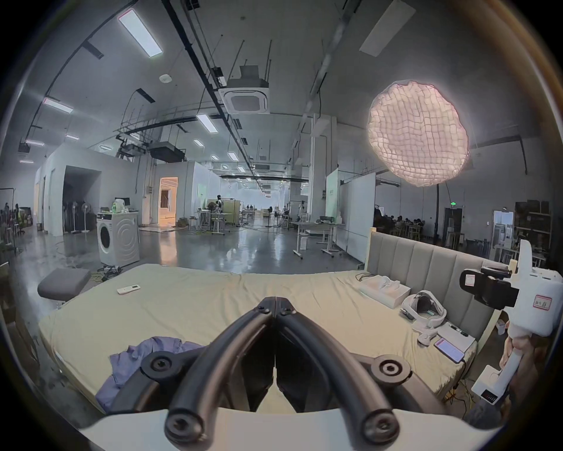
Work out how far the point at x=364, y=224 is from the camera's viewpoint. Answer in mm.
approx. 3054 millimetres

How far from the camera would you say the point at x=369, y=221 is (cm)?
approx. 285.8 centimetres

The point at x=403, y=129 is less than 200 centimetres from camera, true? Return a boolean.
true

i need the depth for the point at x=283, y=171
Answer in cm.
approx. 778.9 centimetres

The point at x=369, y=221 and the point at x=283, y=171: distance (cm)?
approx. 578.5 centimetres

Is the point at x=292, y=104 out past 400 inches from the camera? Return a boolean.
false

